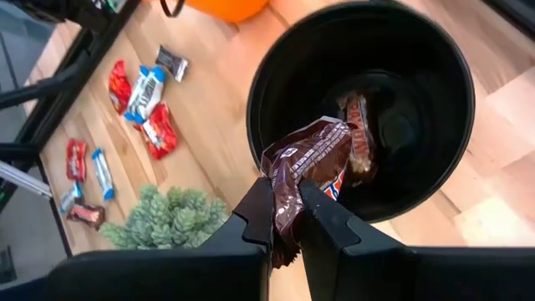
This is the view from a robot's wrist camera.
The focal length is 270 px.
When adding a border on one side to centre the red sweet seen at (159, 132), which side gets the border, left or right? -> left
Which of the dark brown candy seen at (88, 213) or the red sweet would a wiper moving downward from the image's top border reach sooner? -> the red sweet
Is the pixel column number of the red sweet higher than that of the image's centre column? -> no
